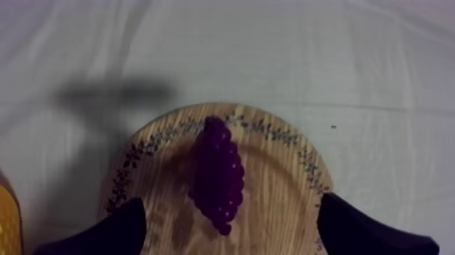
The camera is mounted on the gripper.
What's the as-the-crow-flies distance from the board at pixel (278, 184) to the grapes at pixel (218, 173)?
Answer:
~89 millimeters.
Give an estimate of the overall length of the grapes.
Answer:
~143 millimeters.
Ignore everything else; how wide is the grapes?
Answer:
~71 millimeters.
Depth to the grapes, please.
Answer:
~343 millimeters.
